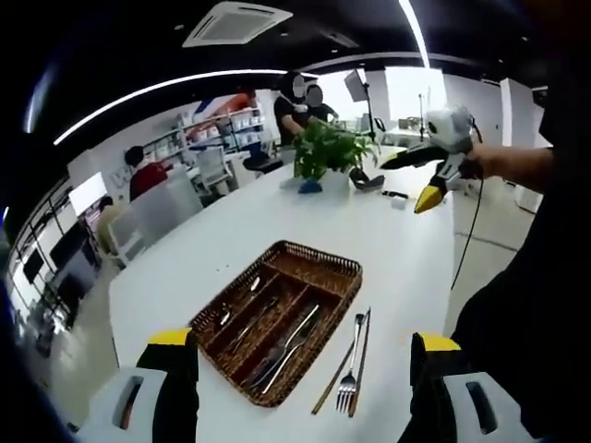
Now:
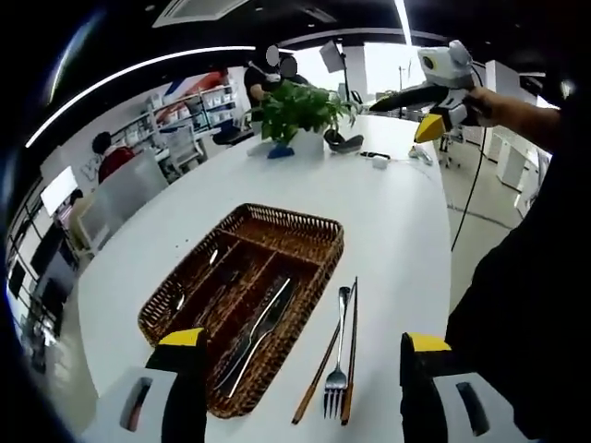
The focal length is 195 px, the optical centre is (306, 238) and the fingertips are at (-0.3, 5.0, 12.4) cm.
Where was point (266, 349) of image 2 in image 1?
[297, 357]
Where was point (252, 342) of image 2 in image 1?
[286, 352]
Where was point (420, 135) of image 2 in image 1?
[420, 206]
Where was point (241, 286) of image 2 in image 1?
[278, 309]
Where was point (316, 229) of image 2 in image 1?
[340, 267]
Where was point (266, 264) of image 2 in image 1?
[301, 294]
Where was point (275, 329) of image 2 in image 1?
[305, 343]
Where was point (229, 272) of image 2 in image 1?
[269, 298]
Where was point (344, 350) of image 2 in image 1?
[356, 360]
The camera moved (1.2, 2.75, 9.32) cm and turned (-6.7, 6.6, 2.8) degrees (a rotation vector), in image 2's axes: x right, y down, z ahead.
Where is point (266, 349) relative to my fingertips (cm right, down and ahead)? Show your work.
In image 1: (297, 357)
Lens distortion: too large to triangulate
Estimated depth ≈ 23.8 cm
Right of the camera ≈ -5.6 cm
Down from the camera ≈ 15.5 cm
From the fingertips = (right, down, depth) - fingertips = (-5.6, 15.5, 23.8) - (-0.3, 5.0, 12.4) = (-5.3, 10.5, 11.4) cm
Would the fingertips close on that exact spot? no
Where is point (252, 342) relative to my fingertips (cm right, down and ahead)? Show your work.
In image 1: (286, 352)
Lens distortion: too large to triangulate
Estimated depth ≈ 24.6 cm
Right of the camera ≈ -7.8 cm
Down from the camera ≈ 15.1 cm
From the fingertips = (right, down, depth) - fingertips = (-7.8, 15.1, 24.6) - (-0.3, 5.0, 12.4) = (-7.5, 10.1, 12.2) cm
Would the fingertips close on that exact spot? no
